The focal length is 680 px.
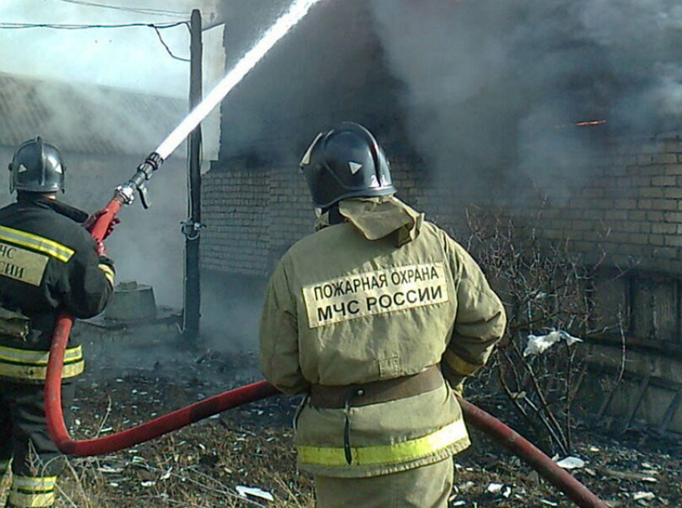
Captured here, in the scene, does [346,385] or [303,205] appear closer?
[346,385]

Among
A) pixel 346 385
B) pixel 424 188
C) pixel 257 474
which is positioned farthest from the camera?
pixel 424 188

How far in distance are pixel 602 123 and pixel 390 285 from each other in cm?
426

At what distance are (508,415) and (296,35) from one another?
21.7ft

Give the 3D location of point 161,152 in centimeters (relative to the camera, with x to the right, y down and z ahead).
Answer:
(-123, -69, 467)

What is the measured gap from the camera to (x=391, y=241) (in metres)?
2.30

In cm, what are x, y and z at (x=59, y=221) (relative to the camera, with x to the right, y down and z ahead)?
(-146, -17, 352)

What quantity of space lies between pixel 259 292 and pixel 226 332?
752 millimetres

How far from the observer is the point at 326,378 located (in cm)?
219

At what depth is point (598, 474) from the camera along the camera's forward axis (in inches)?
166

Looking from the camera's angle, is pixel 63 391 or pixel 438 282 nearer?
pixel 438 282

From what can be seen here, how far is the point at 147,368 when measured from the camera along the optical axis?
753cm

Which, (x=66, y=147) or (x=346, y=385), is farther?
(x=66, y=147)

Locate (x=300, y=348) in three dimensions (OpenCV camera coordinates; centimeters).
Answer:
(-13, 31, 221)

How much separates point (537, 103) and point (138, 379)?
15.8 feet

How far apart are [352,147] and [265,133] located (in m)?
7.84

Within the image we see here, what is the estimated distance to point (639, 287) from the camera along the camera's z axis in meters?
5.39

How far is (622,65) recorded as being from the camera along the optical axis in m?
5.91

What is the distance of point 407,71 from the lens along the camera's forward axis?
309 inches

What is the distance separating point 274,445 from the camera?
16.4 ft

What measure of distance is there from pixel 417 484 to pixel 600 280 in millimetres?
3884

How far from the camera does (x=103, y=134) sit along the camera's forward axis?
22734 millimetres

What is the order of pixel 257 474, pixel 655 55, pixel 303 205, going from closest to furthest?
pixel 257 474
pixel 655 55
pixel 303 205
